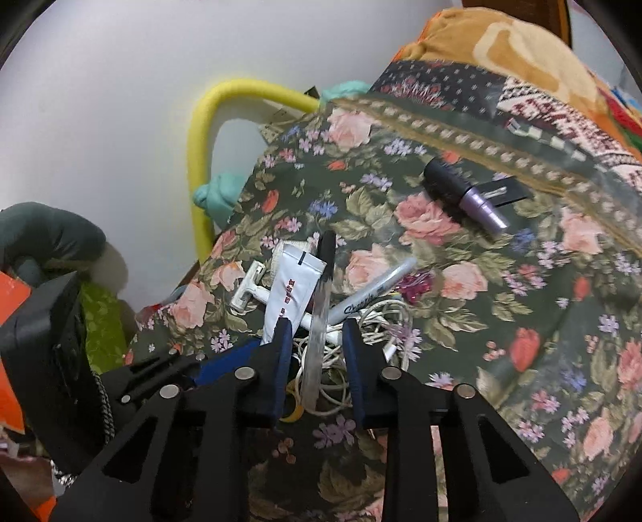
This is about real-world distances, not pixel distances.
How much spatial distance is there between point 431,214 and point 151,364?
0.252 metres

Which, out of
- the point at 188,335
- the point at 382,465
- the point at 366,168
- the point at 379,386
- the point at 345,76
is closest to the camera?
the point at 379,386

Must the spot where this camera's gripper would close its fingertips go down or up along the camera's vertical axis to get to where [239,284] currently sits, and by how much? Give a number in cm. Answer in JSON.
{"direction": "up", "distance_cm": 2.1}

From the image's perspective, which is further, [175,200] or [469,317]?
[175,200]

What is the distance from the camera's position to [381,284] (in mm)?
177

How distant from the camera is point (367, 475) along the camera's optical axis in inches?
3.89

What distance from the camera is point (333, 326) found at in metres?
0.162

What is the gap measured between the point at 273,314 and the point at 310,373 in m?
0.049

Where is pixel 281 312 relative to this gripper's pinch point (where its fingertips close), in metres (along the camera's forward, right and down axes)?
(0.017, -0.020, -0.008)

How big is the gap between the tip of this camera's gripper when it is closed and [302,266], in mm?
38

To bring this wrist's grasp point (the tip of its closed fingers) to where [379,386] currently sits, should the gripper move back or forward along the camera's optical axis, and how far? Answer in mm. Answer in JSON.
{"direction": "back", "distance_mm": 55}

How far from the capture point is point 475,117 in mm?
198

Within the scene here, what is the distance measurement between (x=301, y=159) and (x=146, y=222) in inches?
26.58

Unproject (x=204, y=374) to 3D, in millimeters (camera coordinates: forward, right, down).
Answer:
(136, -69, 70)

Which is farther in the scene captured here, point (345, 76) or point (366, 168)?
point (345, 76)

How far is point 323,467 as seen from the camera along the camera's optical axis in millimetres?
111

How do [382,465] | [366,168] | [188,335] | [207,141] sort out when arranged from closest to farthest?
[382,465], [188,335], [366,168], [207,141]

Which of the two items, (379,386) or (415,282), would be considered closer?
(379,386)

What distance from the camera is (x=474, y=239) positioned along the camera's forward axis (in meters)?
0.170

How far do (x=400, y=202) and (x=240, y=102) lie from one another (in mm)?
749

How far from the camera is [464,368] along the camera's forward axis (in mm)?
116

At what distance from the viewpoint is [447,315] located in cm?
14.5

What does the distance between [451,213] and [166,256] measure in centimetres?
88.1

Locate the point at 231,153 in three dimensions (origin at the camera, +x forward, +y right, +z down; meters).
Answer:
(0.763, -0.283, -0.385)

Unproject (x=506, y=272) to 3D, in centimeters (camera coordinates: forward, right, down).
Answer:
(14.2, 14.3, 0.5)

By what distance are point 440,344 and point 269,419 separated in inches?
4.61

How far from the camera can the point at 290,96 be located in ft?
2.260
